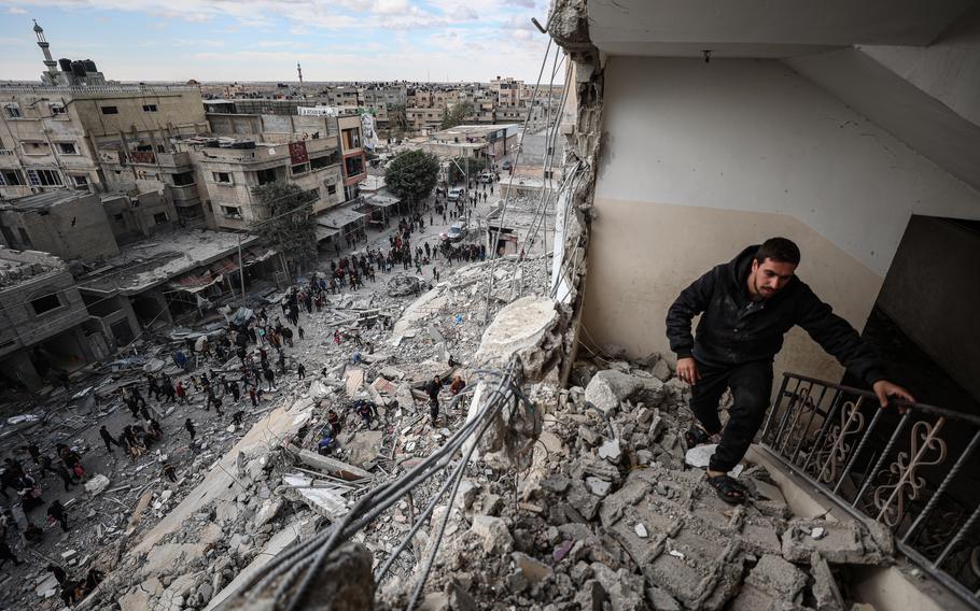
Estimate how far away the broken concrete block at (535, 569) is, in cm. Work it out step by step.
Opposite edges: (511, 554), (553, 575)
True size ≈ 26.7 cm
Size in pixels = √((553 − 511)² + (575 − 554)²) = 47 px
Focal length ≈ 440 px
Distance from the camera = focal length × true size ÷ size in pixels = 440 × 26.7 ÷ 47 = 250.0 cm
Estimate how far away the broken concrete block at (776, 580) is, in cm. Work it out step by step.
Opposite edges: (751, 568), (801, 594)
True size ≈ 33.4 cm
Size in pixels = √((801 − 751)² + (594 − 568)²) = 56 px
Distance from the camera = focal length × true size ÷ size in pixels = 440 × 33.4 ÷ 56 = 262.4 cm
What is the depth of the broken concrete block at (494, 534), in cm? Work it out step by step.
Opposite edges: (472, 532), (510, 532)
True size ≈ 22.7 cm
Size in pixels = 510 − 472 = 38 px
Distance from the camera = focal length × true size ÷ size in pixels = 440 × 22.7 ÷ 38 = 262.8 cm
